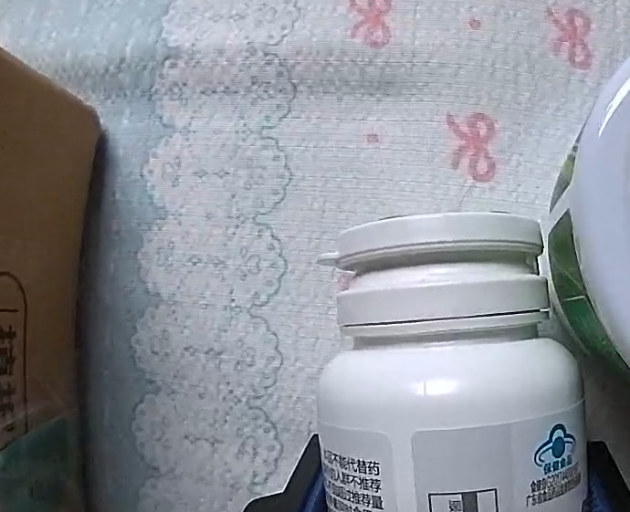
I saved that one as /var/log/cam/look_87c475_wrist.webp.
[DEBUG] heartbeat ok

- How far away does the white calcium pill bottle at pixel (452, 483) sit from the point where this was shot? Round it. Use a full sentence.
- By my estimate, the white calcium pill bottle at pixel (452, 483) is 3 in from the camera.
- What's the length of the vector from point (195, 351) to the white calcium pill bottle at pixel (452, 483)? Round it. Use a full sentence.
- The Euclidean distance from point (195, 351) to the white calcium pill bottle at pixel (452, 483) measures 3 in.
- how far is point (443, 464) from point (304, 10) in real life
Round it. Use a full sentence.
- Measured point to point, point (304, 10) and point (443, 464) are 4 in apart.
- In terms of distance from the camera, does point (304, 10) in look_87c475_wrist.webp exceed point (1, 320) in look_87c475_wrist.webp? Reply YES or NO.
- YES
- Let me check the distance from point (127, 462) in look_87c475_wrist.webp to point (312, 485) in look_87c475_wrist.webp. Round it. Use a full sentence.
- The distance separating point (127, 462) in look_87c475_wrist.webp and point (312, 485) in look_87c475_wrist.webp is roughly 2 in.
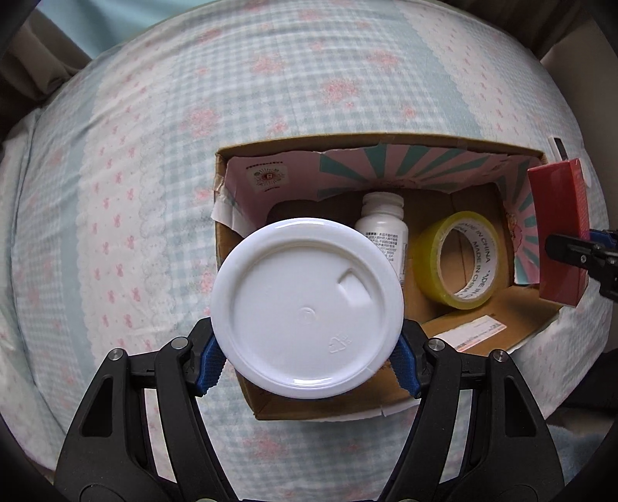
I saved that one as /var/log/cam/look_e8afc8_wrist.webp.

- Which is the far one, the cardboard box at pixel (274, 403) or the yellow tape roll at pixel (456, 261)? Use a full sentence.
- Comparing the cardboard box at pixel (274, 403) with the yellow tape roll at pixel (456, 261), the object at greater depth is the yellow tape roll.
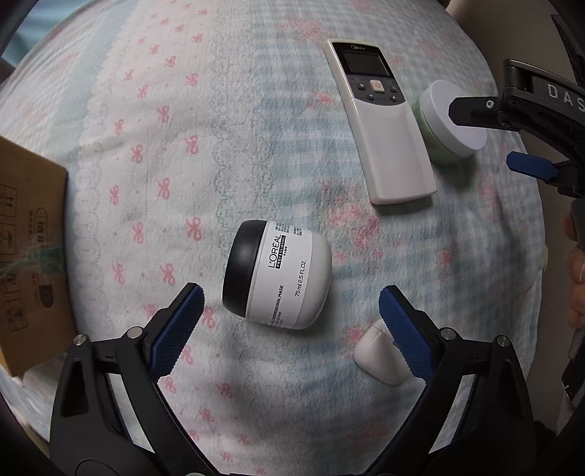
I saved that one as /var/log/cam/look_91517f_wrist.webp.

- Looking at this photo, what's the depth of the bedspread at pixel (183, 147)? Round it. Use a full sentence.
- The distance between the lens and the bedspread at pixel (183, 147) is 6 in.
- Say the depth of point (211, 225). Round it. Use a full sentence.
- Point (211, 225) has a depth from the camera of 5 in.
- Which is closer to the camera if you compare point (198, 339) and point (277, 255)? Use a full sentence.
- Of point (198, 339) and point (277, 255), nearest the camera position is point (277, 255).
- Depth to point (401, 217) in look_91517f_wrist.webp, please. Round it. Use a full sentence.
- Point (401, 217) in look_91517f_wrist.webp sits 6 in from the camera.
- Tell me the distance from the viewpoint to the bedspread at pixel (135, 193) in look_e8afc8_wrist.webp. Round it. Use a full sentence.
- Relative to the camera, the bedspread at pixel (135, 193) in look_e8afc8_wrist.webp sits at a depth of 9 in.
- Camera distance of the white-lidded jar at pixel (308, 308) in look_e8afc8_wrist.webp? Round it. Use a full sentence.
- By my estimate, the white-lidded jar at pixel (308, 308) in look_e8afc8_wrist.webp is 3 in from the camera.
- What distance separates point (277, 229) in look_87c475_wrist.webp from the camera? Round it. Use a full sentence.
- Seen from the camera, point (277, 229) in look_87c475_wrist.webp lies at a depth of 5 in.
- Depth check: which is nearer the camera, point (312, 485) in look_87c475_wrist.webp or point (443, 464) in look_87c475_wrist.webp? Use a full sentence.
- Of point (312, 485) in look_87c475_wrist.webp and point (443, 464) in look_87c475_wrist.webp, nearest the camera position is point (443, 464) in look_87c475_wrist.webp.
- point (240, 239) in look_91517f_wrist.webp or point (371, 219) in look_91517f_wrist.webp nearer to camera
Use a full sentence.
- Depth-wise, of point (240, 239) in look_91517f_wrist.webp and point (371, 219) in look_91517f_wrist.webp, the nearer is point (240, 239) in look_91517f_wrist.webp.
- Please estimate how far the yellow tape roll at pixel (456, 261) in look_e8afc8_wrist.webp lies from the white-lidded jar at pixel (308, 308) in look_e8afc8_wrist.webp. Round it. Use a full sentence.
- The Euclidean distance from the yellow tape roll at pixel (456, 261) in look_e8afc8_wrist.webp to the white-lidded jar at pixel (308, 308) in look_e8afc8_wrist.webp measures 9 in.
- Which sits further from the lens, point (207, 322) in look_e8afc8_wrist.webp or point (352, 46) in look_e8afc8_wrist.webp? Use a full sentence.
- Comparing point (352, 46) in look_e8afc8_wrist.webp with point (207, 322) in look_e8afc8_wrist.webp, the object at greater depth is point (352, 46) in look_e8afc8_wrist.webp.
